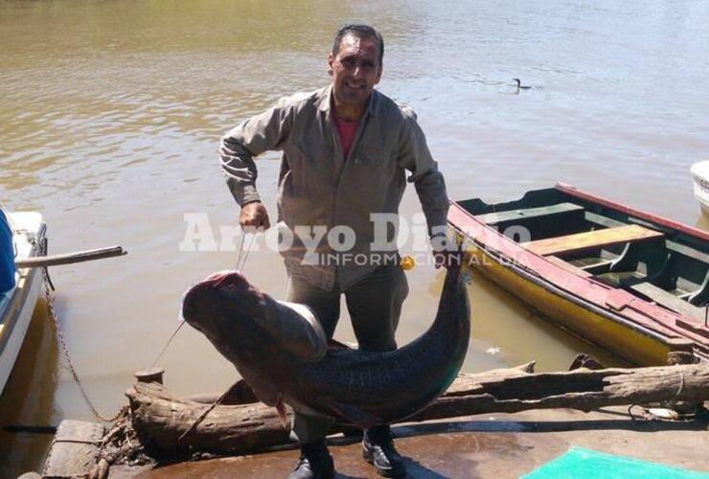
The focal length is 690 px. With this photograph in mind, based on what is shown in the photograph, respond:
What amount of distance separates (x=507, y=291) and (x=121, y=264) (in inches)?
186

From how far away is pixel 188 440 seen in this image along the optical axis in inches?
152

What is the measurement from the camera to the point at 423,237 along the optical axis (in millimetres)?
9688

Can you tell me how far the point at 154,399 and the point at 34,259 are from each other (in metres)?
2.46

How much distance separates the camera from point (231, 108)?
15.7 metres

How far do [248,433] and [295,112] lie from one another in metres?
1.83

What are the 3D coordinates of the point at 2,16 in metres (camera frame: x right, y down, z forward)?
(-13.88, -8.78, 27.19)

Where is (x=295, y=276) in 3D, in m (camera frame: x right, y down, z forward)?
(-0.29, 0.18, 3.43)

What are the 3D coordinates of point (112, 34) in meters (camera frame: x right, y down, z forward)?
(-8.48, -7.21, 24.19)

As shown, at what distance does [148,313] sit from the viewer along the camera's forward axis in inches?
302

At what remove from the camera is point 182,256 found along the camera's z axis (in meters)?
8.91

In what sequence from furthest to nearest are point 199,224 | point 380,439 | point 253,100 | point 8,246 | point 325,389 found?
point 253,100 → point 199,224 → point 8,246 → point 380,439 → point 325,389

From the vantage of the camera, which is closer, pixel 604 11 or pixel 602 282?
pixel 602 282

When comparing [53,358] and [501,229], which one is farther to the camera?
[501,229]

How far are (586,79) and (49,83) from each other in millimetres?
14785

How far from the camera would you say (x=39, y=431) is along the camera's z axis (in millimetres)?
5168

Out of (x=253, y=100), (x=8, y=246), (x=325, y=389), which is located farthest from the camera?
(x=253, y=100)

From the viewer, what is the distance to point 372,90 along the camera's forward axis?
10.2 feet

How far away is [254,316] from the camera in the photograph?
280 centimetres

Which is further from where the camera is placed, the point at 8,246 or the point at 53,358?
the point at 53,358

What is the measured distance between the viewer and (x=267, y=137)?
3.23m

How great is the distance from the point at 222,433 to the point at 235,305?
4.60 ft

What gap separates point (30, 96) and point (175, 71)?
4247 millimetres
